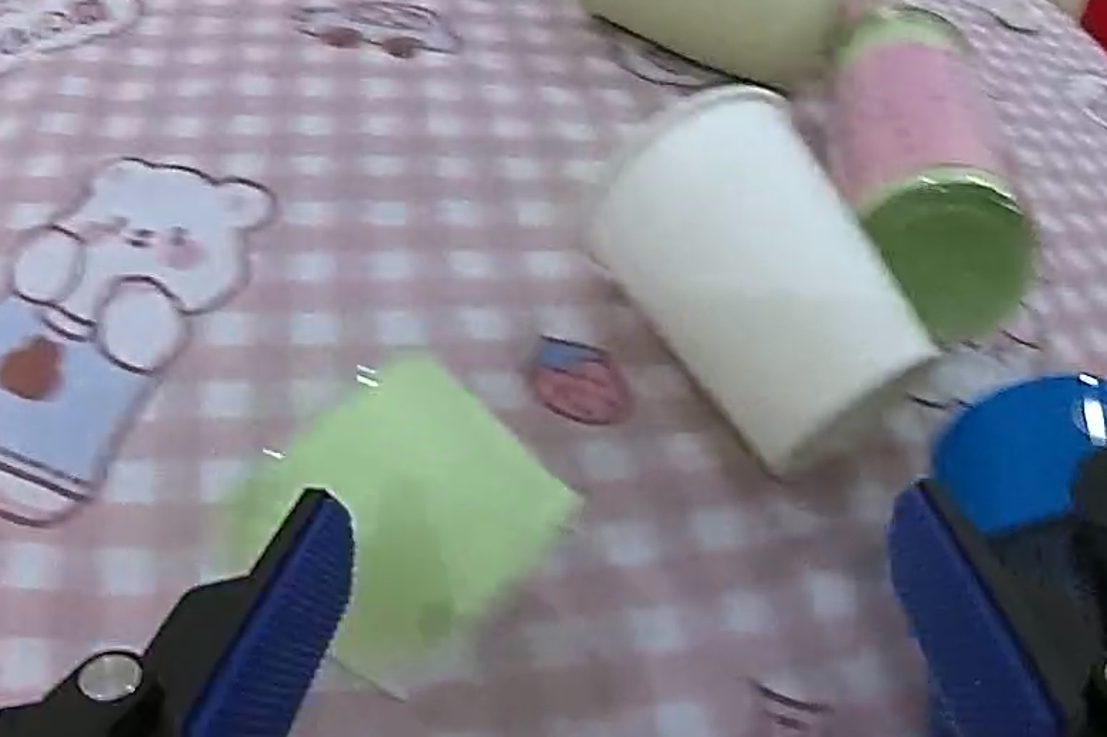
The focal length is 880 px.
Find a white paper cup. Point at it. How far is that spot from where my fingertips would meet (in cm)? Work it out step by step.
Where the fingertips would meet: pixel (614, 497), depth ≈ 13.1 cm
White paper cup: pixel (716, 220), depth ≈ 21.6 cm
Forward = object depth - fingertip depth = 21.6 - 13.1 = 8.5 cm
Right of the fingertips ≈ 2.5 cm
Down from the fingertips ≈ -4.7 cm
Distance = √(forward² + right² + down²) = √(8.5² + 2.5² + (-4.7)²) = 10.0 cm
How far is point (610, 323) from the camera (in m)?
0.258
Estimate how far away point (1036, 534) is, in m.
0.165
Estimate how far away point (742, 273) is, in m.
0.212
